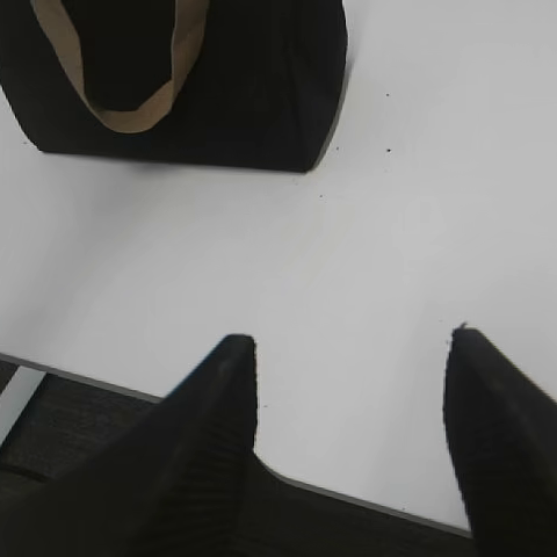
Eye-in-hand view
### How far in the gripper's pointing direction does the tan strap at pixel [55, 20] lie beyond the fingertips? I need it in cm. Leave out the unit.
35.5

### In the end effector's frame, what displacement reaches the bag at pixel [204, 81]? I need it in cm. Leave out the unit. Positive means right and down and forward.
-10.3, -1.6, +34.4

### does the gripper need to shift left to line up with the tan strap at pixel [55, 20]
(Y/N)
Y

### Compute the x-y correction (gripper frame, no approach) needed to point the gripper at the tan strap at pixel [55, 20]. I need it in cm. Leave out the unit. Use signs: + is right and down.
-20.8, -5.8

